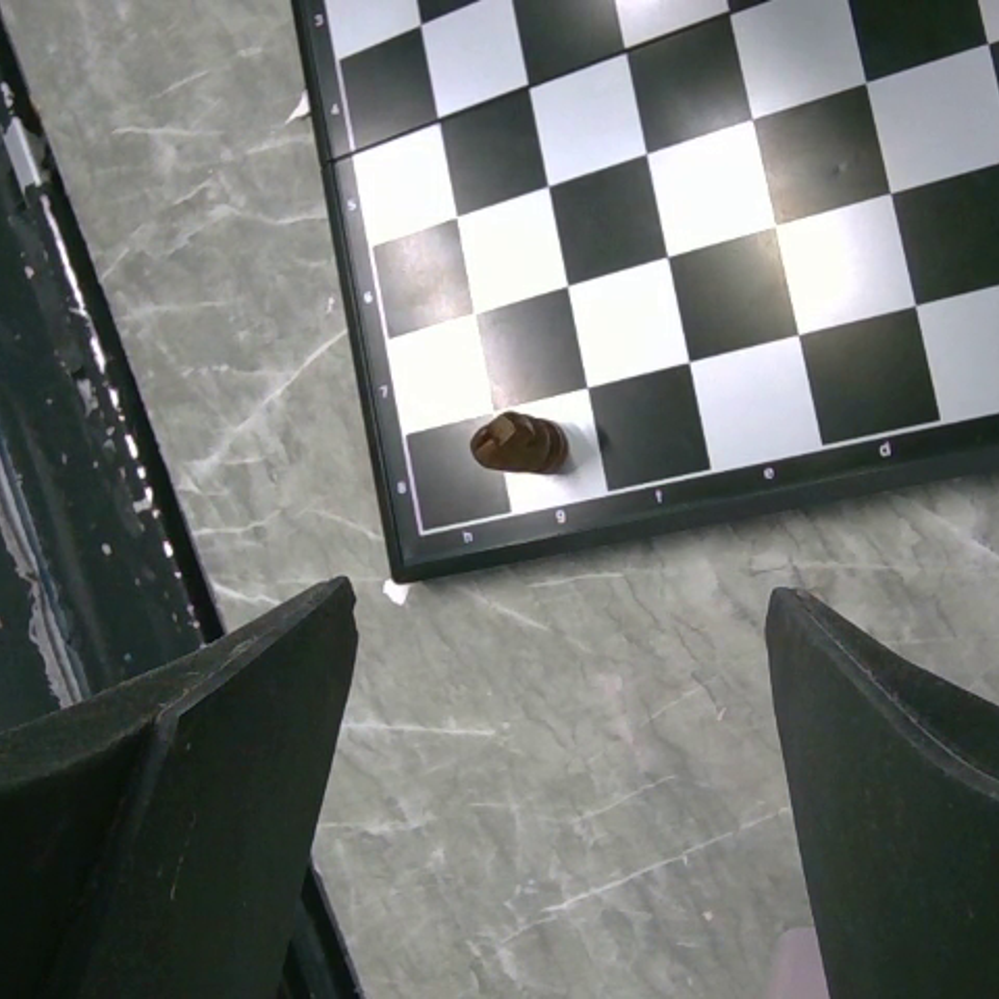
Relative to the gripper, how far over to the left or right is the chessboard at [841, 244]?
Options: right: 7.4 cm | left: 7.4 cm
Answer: right: 7.4 cm
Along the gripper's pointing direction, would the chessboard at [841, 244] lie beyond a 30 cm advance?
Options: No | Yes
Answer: No
